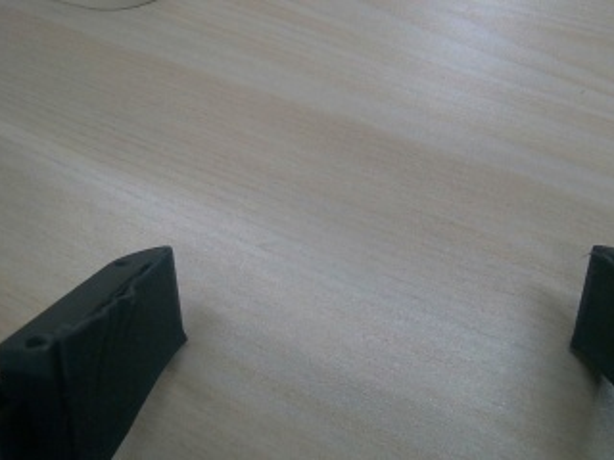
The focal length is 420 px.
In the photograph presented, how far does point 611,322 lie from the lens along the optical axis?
7.1 cm

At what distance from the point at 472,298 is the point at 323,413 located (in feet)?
0.149

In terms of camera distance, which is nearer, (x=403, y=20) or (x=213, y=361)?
(x=213, y=361)

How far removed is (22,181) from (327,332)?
9.9 centimetres

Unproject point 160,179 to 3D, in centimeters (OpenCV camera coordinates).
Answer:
(-4.2, -1.5, 12.3)

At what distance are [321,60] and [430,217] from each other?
0.224 feet

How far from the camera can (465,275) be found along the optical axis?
0.104 m

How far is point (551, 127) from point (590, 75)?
0.094ft

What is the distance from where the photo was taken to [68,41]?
0.153 meters

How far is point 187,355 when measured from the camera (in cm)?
10.0

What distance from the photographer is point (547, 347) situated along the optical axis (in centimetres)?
9.4

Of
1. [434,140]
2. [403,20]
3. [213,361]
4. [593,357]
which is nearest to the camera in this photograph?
[593,357]

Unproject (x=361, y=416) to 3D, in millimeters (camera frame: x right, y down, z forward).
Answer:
(12, 41, 91)

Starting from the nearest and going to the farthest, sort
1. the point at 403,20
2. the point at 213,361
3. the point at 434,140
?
1. the point at 213,361
2. the point at 434,140
3. the point at 403,20

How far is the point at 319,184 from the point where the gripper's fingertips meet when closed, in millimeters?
25

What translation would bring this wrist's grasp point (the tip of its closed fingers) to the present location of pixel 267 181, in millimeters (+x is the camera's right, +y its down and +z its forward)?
(-28, -20, 9)

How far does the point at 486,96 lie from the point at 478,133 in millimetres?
16

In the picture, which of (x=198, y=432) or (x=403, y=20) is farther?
(x=403, y=20)

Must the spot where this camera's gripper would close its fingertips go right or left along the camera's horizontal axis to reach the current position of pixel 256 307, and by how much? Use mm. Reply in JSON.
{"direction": "left", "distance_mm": 29}

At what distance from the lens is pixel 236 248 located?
0.112 m

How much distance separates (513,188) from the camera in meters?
0.114

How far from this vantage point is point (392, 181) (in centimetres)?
11.8

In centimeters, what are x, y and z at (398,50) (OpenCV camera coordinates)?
(3.2, -6.2, 14.1)

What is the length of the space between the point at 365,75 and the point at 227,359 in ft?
0.320

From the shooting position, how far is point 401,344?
0.097 meters

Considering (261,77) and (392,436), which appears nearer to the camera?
(392,436)

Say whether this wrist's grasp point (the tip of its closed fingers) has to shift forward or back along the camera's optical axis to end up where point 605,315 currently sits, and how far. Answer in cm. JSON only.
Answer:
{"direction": "back", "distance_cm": 3.9}
